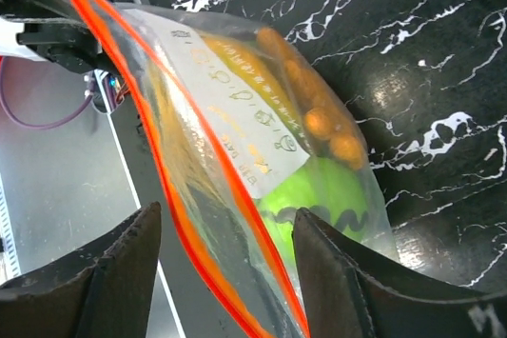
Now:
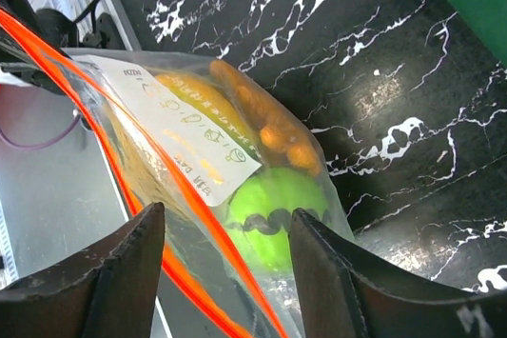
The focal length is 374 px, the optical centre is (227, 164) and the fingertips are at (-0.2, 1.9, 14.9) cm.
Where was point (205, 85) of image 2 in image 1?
[255, 56]
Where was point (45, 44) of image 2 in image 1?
out of view
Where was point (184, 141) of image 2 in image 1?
[232, 121]
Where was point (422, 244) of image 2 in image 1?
[464, 245]
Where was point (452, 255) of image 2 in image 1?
[496, 259]
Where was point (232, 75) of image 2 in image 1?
[281, 47]
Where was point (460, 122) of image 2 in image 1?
out of view
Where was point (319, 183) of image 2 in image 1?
[361, 177]
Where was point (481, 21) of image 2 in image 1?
out of view
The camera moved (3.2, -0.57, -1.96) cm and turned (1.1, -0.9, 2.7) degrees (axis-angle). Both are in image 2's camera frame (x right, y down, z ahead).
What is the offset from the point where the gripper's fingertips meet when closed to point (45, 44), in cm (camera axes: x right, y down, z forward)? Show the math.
Match in image 1: out of view, so can't triangulate
Depth ≈ 18.6 cm
Right of the camera ≈ -9.2 cm
Down from the camera ≈ -6.0 cm
Offset = (right, down, depth) - fingertips = (-9.2, -6.0, 18.6) - (-0.2, 1.9, 14.9) = (-9.0, -7.9, 3.7) cm
Would the fingertips close on that exact spot? no
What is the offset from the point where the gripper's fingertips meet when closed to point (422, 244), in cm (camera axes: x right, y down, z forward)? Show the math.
Match in image 1: (464, 245)
Lens distortion: small
Corrected for the turn = (464, 245) rotated by (-1.1, 0.9, -2.7) degrees = (477, 242)
Parallax in x = 477 - 422 = 55 px
Pixels from centre = 477 - 227 = 250 px
Depth = (focal length * move right - pixels from centre * move ahead) / parallax = (374 * 3.2 - 250 * (-1.96)) / 55 = (1196.8 - (-490)) / 55 = 1686.8 / 55 = 30.7 cm
Right of the camera ≈ 16.2 cm
Down from the camera ≈ 6.6 cm
Offset = (right, down, depth) - fingertips = (16.2, 6.6, 30.7) - (-0.2, 1.9, 14.9) = (16.4, 4.7, 15.8) cm
Would the fingertips close on that exact spot? no
